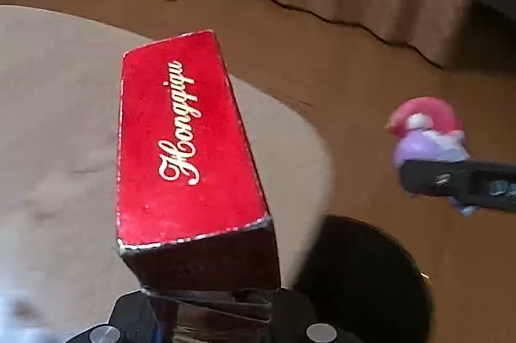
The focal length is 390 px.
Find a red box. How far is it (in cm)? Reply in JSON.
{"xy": [194, 224], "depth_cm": 6.2}
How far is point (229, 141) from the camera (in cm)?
7.3
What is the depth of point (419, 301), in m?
0.41
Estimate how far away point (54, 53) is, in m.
0.35
